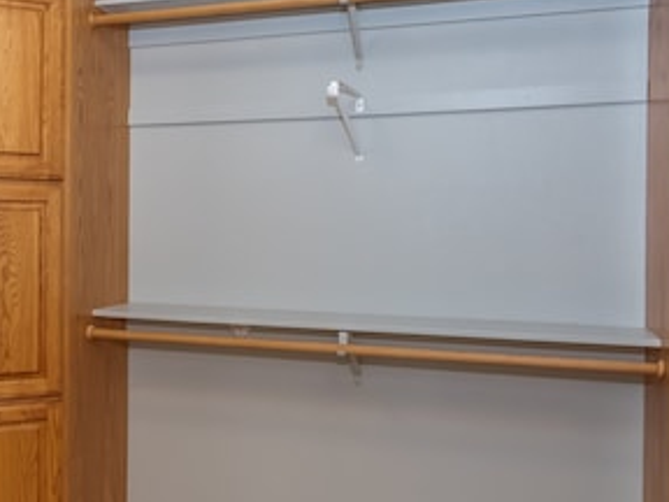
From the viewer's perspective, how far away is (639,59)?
2512mm

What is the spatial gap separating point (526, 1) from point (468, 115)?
15.6 inches

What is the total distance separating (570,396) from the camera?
260cm

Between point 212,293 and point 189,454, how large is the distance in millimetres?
621

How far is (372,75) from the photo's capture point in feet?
8.85

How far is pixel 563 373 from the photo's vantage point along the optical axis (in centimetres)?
259

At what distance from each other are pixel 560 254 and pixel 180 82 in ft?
4.82

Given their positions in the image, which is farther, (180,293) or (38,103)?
(180,293)

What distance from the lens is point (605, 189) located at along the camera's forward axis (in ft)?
8.38

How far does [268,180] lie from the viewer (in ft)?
9.15

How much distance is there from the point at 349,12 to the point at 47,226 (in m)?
1.22

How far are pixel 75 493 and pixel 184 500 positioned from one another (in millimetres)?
461

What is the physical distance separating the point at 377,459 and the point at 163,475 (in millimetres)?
828

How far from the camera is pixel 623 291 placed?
2.55 metres

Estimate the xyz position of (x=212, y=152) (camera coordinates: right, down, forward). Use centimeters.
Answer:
(-46, -37, 283)

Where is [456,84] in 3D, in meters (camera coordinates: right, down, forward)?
(0.39, -0.56, 2.64)

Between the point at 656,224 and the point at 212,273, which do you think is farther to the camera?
the point at 212,273

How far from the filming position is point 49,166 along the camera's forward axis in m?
2.45

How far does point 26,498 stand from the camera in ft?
8.05

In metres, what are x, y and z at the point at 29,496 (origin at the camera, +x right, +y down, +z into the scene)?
(-1.02, 0.82, 2.46)
